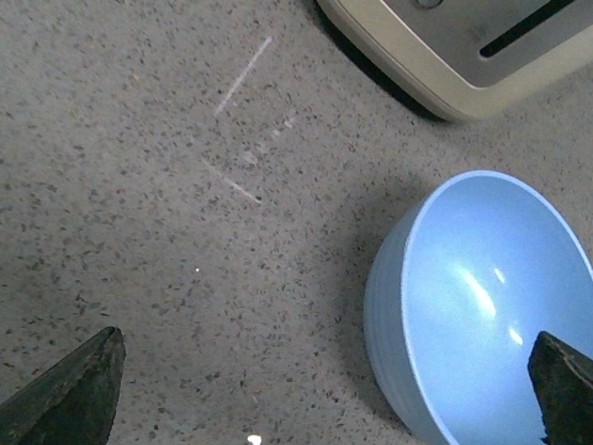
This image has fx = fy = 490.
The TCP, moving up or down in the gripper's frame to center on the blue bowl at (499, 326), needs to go 0.102 m down.
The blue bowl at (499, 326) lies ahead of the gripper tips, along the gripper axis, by 0.137 m.
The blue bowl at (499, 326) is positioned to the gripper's right.
